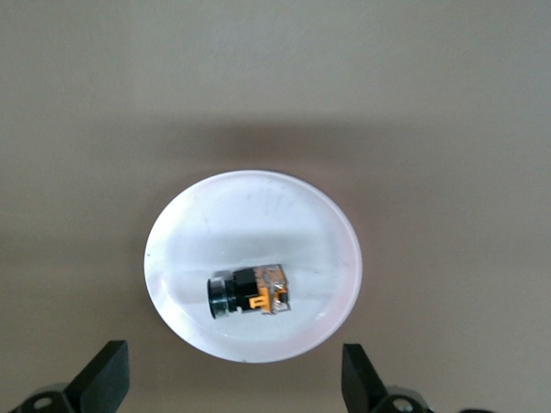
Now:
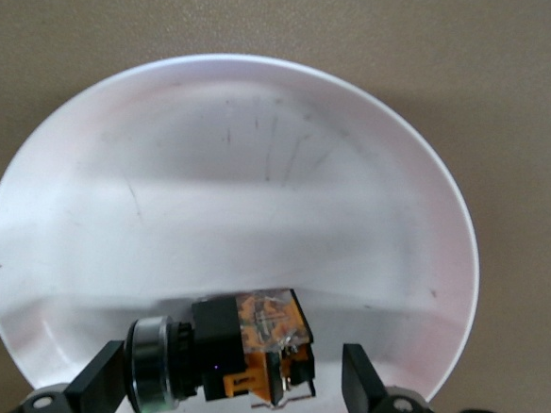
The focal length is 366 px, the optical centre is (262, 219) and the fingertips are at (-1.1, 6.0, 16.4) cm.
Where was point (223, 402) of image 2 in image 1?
[249, 311]
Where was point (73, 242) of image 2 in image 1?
[178, 245]
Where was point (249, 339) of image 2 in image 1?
[259, 283]
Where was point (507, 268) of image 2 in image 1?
[380, 254]
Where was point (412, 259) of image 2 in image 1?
[334, 249]
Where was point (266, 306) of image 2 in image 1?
[267, 271]
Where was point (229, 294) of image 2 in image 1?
[250, 267]
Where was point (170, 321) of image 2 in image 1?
[225, 278]
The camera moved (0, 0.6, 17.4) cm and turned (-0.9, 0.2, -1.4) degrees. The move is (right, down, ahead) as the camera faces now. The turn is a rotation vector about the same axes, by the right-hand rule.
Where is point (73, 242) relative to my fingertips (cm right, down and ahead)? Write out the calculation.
In image 1: (178, 245)
Lens distortion: small
Without the rotation = (178, 245) rotated by (0.9, -0.2, 1.4) degrees = (176, 237)
Parallax in x = 176 - 73 = 103 px
Pixels from centre = 176 - 262 = -86 px
Depth = (focal length * move right - pixels from centre * move ahead) / parallax = (366 * 0 - (-86) * 17.4) / 103 = (0 - (-1496.4)) / 103 = 1496.4 / 103 = 14.5 cm
Right of the camera = (x - centre x) * depth / focal length = (73 - 262) * 14.5 / 366 = -7.5 cm
Down from the camera = (y - centre y) * depth / focal length = (242 - 219) * 14.5 / 366 = 0.9 cm
From the fingertips = (right, down, depth) - fingertips = (-7.5, 0.9, 14.5) - (-1.1, 6.0, 16.4) = (-6.4, -5.1, -1.9) cm
Between the fingers? no
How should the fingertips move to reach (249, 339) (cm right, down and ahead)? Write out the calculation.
In image 1: (259, 283)
Lens distortion: small
Without the rotation = (259, 283) rotated by (0.9, -0.2, 1.4) degrees = (256, 277)
Parallax in y = 277 - 339 = -62 px
Pixels from centre = 277 - 219 = 58 px
Depth = (focal length * move down - pixels from centre * move ahead) / parallax = (366 * 0.6 - 58 * 17.4) / (-62) = (219.6 - 1009.2) / (-62) = -789.6 / (-62) = 12.7 cm
Right of the camera = (x - centre x) * depth / focal length = (249 - 262) * 12.7 / 366 = -0.5 cm
Down from the camera = (y - centre y) * depth / focal length = (339 - 219) * 12.7 / 366 = 4.2 cm
From the fingertips = (right, down, depth) - fingertips = (-0.5, 4.2, 12.7) - (-1.1, 6.0, 16.4) = (0.6, -1.8, -3.7) cm
Between the fingers? no
